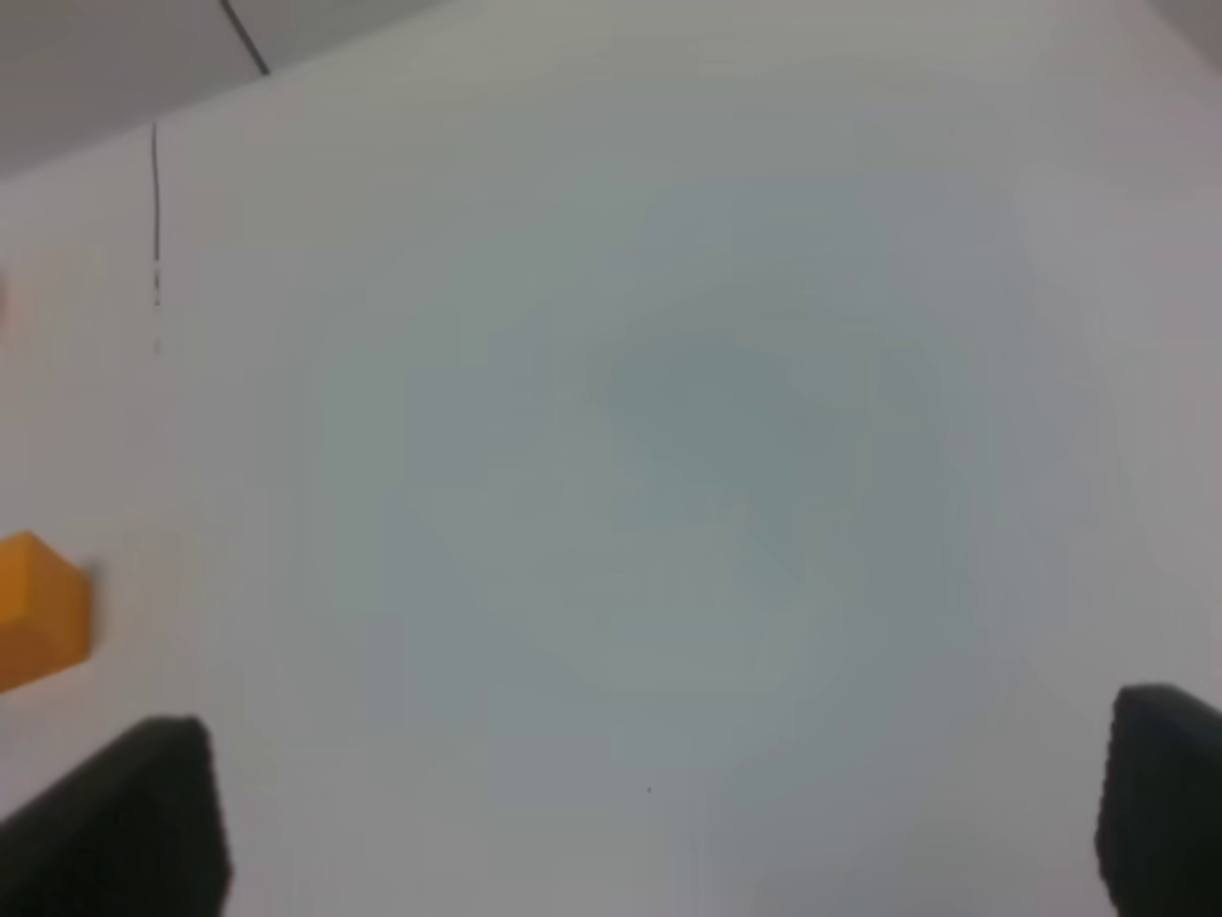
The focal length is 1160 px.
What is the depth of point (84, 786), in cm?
10.0
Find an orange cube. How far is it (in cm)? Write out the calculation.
Pixel: (44, 591)
Endpoints: (45, 547), (45, 675)
Size in the image = 675 - 547 = 128 px
True size ≈ 4.4 cm
Distance from the camera = focal length * true size / size in the image = 1160 * 4.4 / 128 = 39.9 cm
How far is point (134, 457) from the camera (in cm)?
43.3
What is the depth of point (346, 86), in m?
0.579
